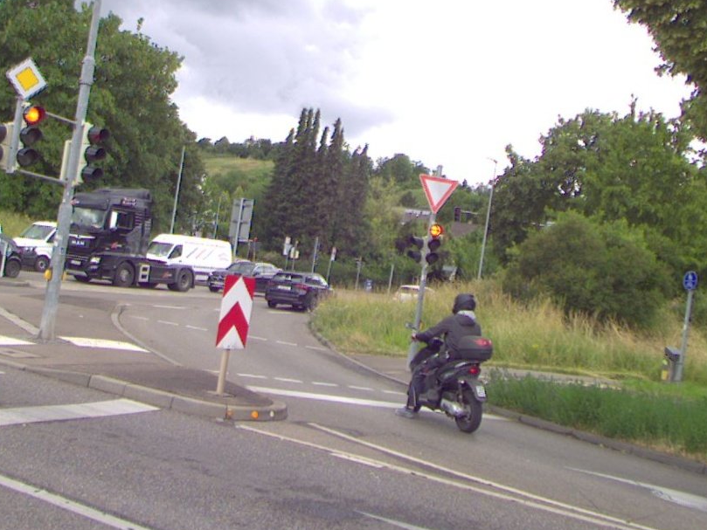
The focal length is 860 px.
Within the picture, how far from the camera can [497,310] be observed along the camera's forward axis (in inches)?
1023

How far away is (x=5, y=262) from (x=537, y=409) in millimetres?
18268

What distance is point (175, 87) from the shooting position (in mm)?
63680

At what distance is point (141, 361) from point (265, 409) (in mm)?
3534

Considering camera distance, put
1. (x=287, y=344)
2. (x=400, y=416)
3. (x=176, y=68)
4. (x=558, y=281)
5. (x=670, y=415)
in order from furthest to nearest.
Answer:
(x=176, y=68) > (x=558, y=281) > (x=287, y=344) > (x=670, y=415) > (x=400, y=416)

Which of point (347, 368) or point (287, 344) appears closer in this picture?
point (347, 368)

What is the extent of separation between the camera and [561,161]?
4491 centimetres

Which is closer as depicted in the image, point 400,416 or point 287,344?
point 400,416

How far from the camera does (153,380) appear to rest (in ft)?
30.5

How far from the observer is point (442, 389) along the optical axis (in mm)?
11049

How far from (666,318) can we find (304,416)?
22.8m

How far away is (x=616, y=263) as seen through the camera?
2711cm

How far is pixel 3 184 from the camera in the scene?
173ft

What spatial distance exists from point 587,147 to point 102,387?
40.3m

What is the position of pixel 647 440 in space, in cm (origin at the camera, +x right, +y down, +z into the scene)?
(392, 228, 1193)

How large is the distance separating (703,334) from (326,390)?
19.5 m

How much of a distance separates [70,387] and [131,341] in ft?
16.7

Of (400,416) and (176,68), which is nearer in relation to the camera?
(400,416)

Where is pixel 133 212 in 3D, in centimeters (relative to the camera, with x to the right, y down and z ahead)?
(-864, -198, 3316)

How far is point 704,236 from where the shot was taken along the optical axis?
34.4 m

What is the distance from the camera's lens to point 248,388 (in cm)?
1110

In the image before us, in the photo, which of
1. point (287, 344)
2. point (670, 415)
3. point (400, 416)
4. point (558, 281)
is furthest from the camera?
point (558, 281)

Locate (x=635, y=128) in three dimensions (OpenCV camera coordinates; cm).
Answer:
(1174, -550, 3712)
